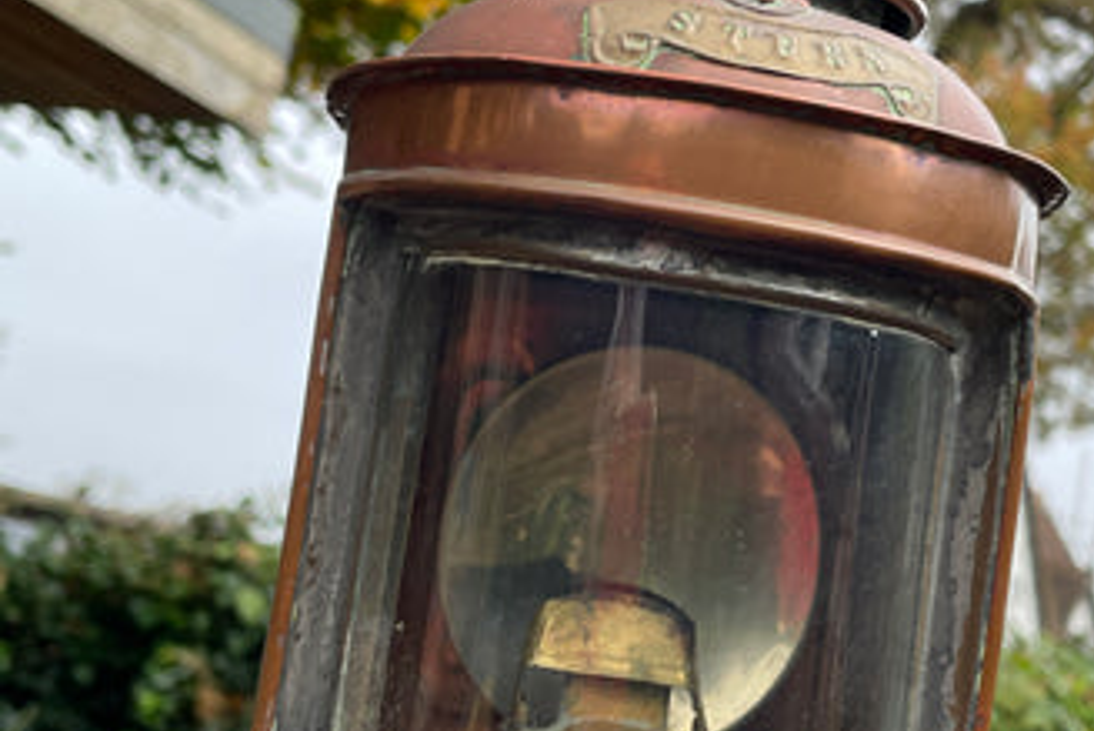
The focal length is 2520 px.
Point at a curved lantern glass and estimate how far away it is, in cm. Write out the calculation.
Location: (648, 575)
Edges: (315, 502), (982, 642)
Apparent size = √((982 − 315)² + (642 − 502)²) = 682 px
Real size ≈ 11.0 cm
Distance = focal length × real size / apparent size = 2520 × 11.0 / 682 = 40.6 cm
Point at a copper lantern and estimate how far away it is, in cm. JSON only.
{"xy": [652, 475], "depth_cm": 39.8}
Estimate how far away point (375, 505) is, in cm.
41.0
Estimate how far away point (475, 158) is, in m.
0.385
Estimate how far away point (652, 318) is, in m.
0.400
